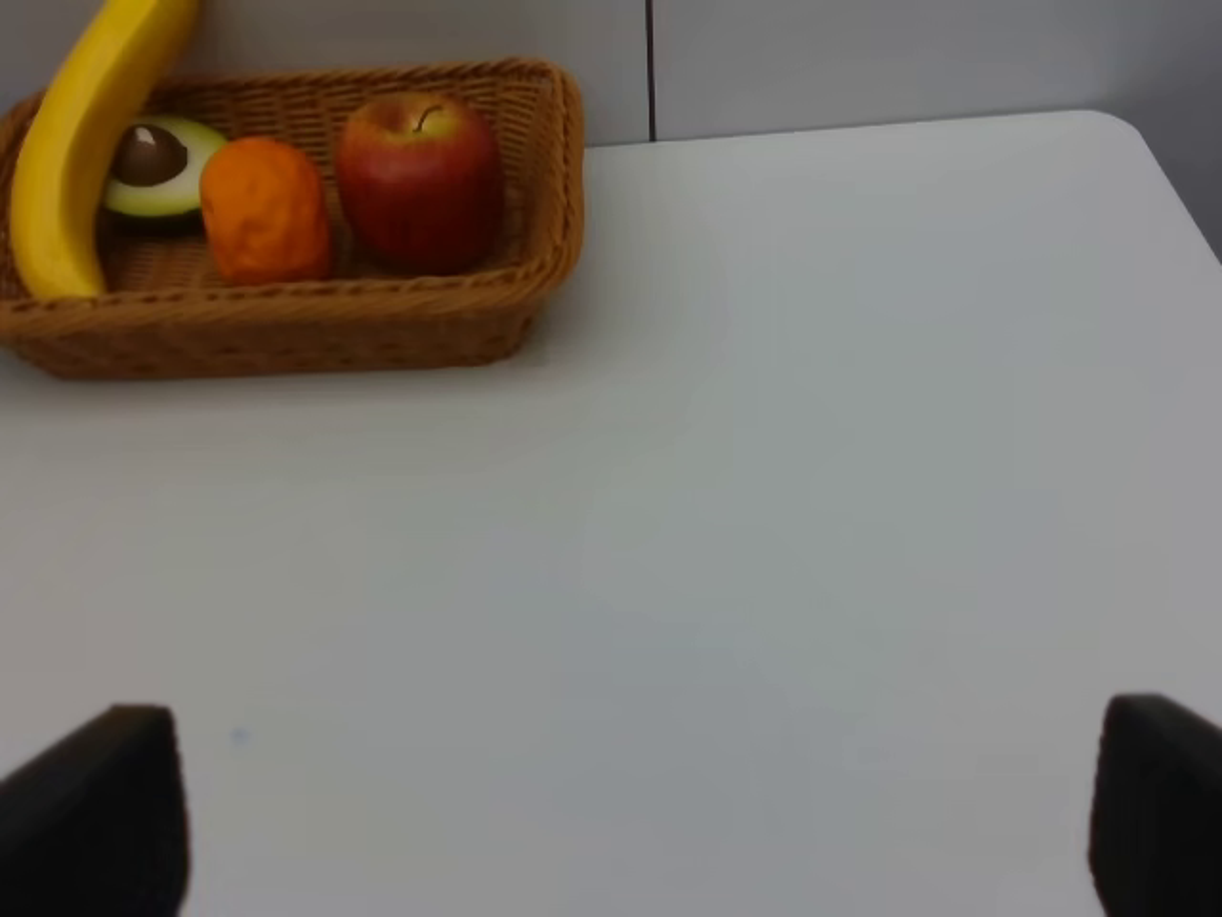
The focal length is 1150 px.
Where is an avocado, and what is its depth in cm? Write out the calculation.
Location: (163, 153)
Opposite edges: (144, 229), (180, 118)
Apparent size = √((180 − 144)² + (229 − 118)²) = 117 px
Actual size ≈ 6.2 cm
Depth = focal length × actual size ÷ apparent size = 1150 × 6.2 ÷ 117 = 60.9 cm
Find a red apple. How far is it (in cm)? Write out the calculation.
Location: (417, 157)
Opposite edges: (338, 183), (503, 183)
Apparent size = 503 − 338 = 165 px
Actual size ≈ 7.8 cm
Depth = focal length × actual size ÷ apparent size = 1150 × 7.8 ÷ 165 = 54.4 cm
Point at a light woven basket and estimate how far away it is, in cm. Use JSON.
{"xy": [172, 323], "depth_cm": 49.5}
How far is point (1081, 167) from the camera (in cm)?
63.9
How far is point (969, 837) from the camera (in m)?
0.38
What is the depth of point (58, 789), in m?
0.10
